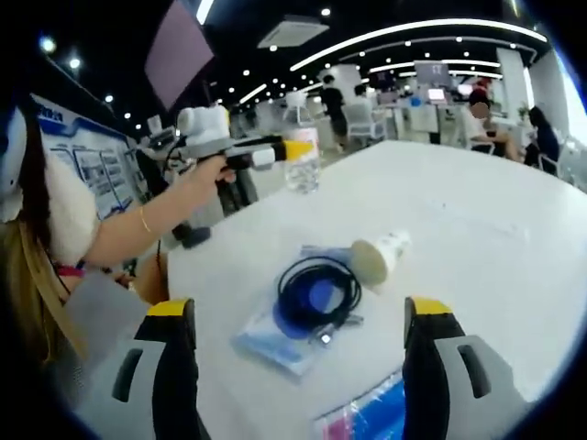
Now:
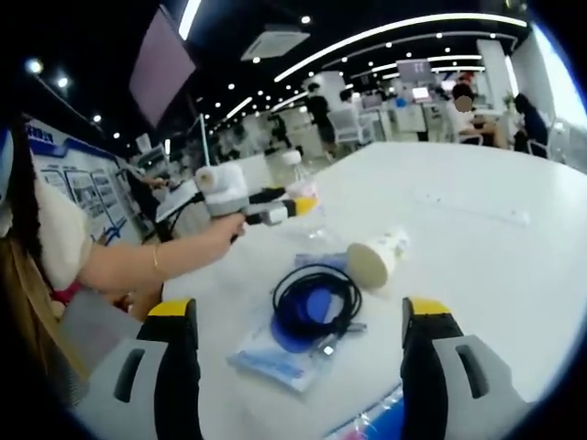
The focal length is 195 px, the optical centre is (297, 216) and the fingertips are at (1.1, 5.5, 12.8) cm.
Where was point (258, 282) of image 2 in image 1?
[263, 269]
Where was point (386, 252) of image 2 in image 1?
[388, 252]
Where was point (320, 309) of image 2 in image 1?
[322, 299]
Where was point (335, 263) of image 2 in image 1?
[339, 257]
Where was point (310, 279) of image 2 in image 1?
[314, 270]
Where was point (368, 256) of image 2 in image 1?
[371, 253]
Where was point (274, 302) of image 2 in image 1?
[279, 289]
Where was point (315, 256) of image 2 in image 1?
[320, 248]
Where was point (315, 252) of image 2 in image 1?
[321, 245]
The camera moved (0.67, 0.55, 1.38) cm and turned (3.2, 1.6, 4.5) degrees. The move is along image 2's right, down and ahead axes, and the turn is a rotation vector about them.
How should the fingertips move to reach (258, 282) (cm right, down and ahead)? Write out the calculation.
Same point in image 1: (263, 269)
Lens distortion: small
With the camera's turn undone = (263, 269) rotated by (-3.2, -1.6, -4.5) degrees = (262, 284)
Disparity in x = 262 − 258 = 4 px, too small to triangulate
Depth by eye ≈ 32.9 cm
Right of the camera ≈ -7.1 cm
Down from the camera ≈ 11.9 cm
From the fingertips = (right, down, depth) − fingertips = (-7.1, 11.9, 32.9) − (1.1, 5.5, 12.8) = (-8.2, 6.4, 20.1) cm
Would the fingertips close on that exact spot? no
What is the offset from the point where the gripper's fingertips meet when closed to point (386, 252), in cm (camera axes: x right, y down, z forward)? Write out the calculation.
Same point in image 1: (388, 252)
Lens distortion: small
With the camera's turn undone = (388, 252) rotated by (-3.2, -1.6, -4.5) degrees = (385, 256)
Disparity in y = 256 − 252 = 4 px, too small to triangulate
Depth by eye ≈ 21.8 cm
Right of the camera ≈ 10.9 cm
Down from the camera ≈ 4.5 cm
From the fingertips = (right, down, depth) − fingertips = (10.9, 4.5, 21.8) − (1.1, 5.5, 12.8) = (9.8, -1.0, 9.0) cm
Would the fingertips close on that exact spot? no
